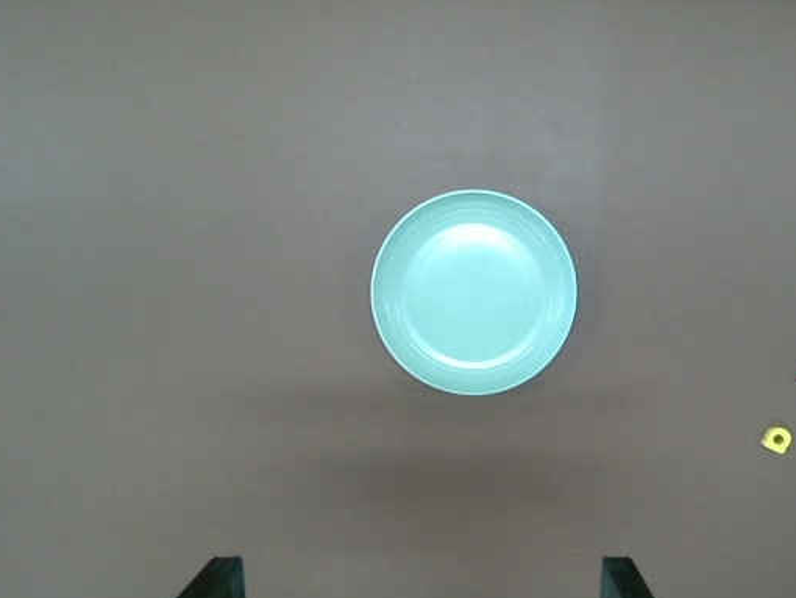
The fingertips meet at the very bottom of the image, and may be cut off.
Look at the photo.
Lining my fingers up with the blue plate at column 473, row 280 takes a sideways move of 2.1 centimetres right.
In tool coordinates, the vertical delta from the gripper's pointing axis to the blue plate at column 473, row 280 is 8.4 centimetres up.
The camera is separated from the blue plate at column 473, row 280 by 59.6 centimetres.
